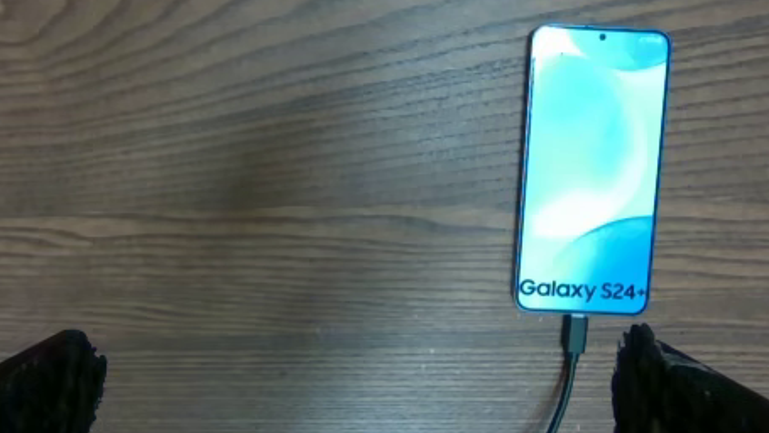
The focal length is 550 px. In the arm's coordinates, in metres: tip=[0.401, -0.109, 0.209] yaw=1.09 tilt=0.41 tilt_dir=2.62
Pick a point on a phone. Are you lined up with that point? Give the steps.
Phone: pixel (597, 66)
Going straight down, the gripper lands at: (355, 209)
Offset right in the image ≈ 0.129 m
Offset up in the image ≈ 0.081 m
Image right, in the arm's axes = (cos(yaw), sin(yaw)) = (cos(1.09), sin(1.09)) = (0.462, 0.887)
Image up, in the arm's axes = (-sin(yaw), cos(yaw)) = (-0.887, 0.462)
Move = offset right * image right + offset up * image up = 0.129 * (0.462, 0.887) + 0.081 * (-0.887, 0.462) = (-0.012, 0.152) m
Goal = tip + move = (0.401, -0.109) + (-0.012, 0.152) = (0.389, 0.043) m
Distance to move = sqrt((-0.012)^2 + 0.152^2) = 0.152 m
Lined up (within 0.02 m)? 0.152 >= 0.02, so no
